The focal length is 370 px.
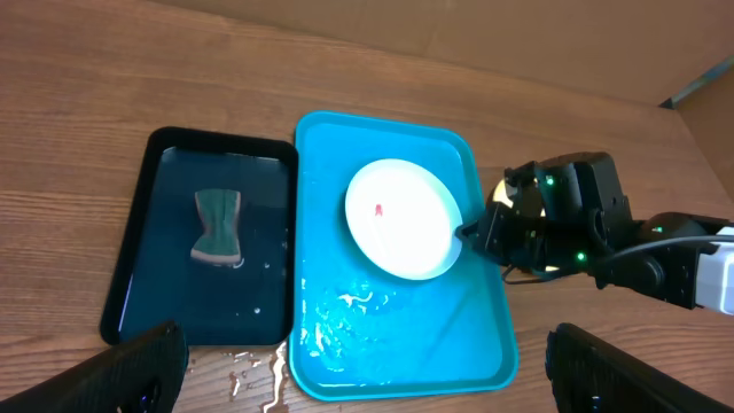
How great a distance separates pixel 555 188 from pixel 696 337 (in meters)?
0.510

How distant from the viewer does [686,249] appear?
304 millimetres

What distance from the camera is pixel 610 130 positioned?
83.4 cm

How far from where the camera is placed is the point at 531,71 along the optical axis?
32.07 inches

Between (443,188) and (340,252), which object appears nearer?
(340,252)

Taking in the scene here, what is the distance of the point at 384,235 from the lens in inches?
20.87

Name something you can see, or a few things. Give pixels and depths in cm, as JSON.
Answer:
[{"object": "plain brown board", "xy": [459, 36], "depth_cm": 71.9}]

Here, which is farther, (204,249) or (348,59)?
(348,59)

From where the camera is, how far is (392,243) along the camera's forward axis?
52.8 cm

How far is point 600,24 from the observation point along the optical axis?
2.356 feet

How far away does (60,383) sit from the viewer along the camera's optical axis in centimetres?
6.1

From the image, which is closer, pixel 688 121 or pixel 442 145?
pixel 442 145

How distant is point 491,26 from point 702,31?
1.465ft

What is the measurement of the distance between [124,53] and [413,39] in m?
0.491

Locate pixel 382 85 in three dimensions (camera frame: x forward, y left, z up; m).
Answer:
(0.680, -0.026, 0.222)

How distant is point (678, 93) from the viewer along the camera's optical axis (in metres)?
0.912

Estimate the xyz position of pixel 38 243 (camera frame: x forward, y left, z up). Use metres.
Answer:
(0.402, 0.360, -0.040)

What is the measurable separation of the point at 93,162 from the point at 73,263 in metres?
0.132
